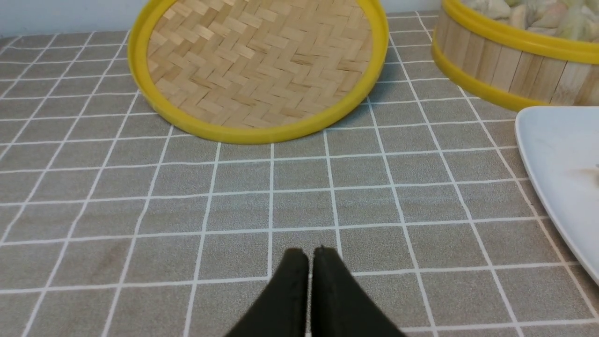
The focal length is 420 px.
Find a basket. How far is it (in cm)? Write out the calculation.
Pixel: (522, 68)
Opposite edges: (503, 107), (527, 31)
Size in pixels = √((527 − 503)² + (107 − 31)²) = 80 px
Physical size ≈ 7.1 cm
Depth = focal length × physical size / size in pixels = 420 × 7.1 / 80 = 37.3 cm
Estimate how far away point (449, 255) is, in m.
0.28
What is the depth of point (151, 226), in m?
0.30
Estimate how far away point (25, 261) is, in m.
0.28
